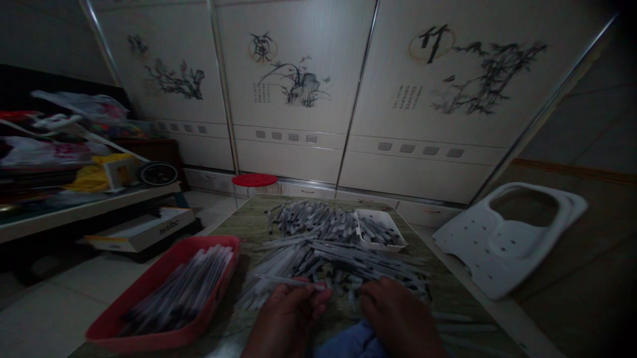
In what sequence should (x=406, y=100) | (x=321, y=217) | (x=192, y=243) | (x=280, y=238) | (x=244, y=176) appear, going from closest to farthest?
(x=192, y=243)
(x=280, y=238)
(x=321, y=217)
(x=406, y=100)
(x=244, y=176)

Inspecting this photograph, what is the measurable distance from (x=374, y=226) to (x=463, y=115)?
106.3 cm

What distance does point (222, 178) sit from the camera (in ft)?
5.322

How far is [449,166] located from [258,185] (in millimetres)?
1400

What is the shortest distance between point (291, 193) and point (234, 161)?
2.279 ft

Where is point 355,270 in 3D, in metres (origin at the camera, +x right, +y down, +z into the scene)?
(0.084, 0.275, 0.376)

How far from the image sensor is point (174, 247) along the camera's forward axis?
1.165ft

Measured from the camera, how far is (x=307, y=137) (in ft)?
4.119

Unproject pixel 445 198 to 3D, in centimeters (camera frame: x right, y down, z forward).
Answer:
(96.9, 15.0, 122.4)

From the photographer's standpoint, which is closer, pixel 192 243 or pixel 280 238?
pixel 192 243

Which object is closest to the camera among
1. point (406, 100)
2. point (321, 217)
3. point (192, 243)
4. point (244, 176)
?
point (192, 243)

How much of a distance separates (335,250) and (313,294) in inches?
6.87

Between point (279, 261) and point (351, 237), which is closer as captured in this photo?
point (279, 261)

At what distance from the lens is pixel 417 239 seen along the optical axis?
1.763 feet

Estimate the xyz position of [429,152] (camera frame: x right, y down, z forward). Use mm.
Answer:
(750, -284, 1090)

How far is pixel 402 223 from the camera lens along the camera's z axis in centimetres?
64.0

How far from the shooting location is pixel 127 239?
2.631 feet

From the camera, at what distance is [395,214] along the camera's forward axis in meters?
0.707

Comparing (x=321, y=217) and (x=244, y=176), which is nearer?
(x=321, y=217)

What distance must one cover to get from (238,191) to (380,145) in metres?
1.397

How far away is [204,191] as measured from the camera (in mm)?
1854

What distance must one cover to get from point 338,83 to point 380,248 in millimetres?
1233

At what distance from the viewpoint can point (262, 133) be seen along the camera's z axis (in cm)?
133.2
